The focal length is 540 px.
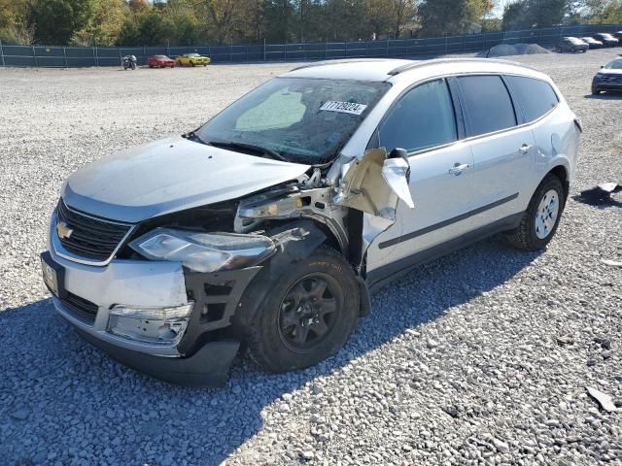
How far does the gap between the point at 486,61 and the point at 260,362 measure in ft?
11.1

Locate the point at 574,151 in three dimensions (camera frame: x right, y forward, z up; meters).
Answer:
(2.70, 5.57, 0.83)

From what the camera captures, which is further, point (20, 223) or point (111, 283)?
point (20, 223)

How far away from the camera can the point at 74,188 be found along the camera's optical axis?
11.0ft

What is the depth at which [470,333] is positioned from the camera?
3863 millimetres

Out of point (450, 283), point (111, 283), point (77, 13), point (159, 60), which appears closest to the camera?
point (111, 283)

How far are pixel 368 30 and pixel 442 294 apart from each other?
65870 mm

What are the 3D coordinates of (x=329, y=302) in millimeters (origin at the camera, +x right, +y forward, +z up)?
(118, 3377, -431)

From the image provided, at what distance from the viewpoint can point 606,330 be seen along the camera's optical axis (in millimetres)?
3932

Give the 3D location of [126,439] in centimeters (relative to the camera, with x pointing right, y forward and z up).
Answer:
(-94, 277, -105)

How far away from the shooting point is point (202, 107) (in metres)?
16.2

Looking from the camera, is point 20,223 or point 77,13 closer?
point 20,223

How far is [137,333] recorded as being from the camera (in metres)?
2.93

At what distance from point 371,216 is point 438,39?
5528cm

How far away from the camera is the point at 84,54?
44.0m

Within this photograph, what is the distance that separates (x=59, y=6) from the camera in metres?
52.2

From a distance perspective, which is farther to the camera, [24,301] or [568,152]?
[568,152]

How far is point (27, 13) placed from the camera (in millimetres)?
52844

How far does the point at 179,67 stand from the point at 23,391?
1800 inches

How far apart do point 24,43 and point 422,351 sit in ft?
185

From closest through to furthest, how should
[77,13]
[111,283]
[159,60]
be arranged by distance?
[111,283] → [159,60] → [77,13]

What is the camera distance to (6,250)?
509 centimetres

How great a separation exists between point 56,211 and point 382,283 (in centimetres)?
224
